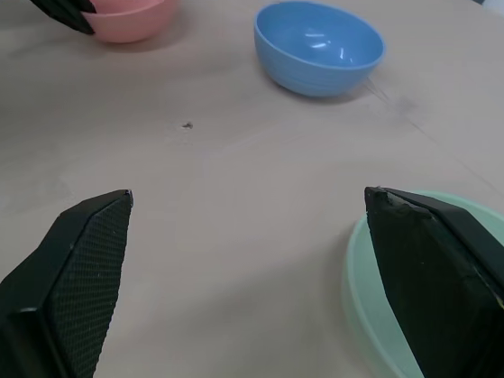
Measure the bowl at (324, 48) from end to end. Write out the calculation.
Actual size ~ 12.8 cm
Endpoints: (256, 48), (384, 48)
Size in the image = 384 - 256 = 128 px
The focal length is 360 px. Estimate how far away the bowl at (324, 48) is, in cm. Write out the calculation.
Distance = focal length * actual size / size in the image = 360 * 12.8 / 128 = 36.0 cm
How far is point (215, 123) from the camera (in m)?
0.318
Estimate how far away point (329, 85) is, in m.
0.325
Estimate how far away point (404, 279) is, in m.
0.078
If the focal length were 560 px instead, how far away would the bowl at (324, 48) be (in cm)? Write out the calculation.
Distance = focal length * actual size / size in the image = 560 * 12.8 / 128 = 56.0 cm
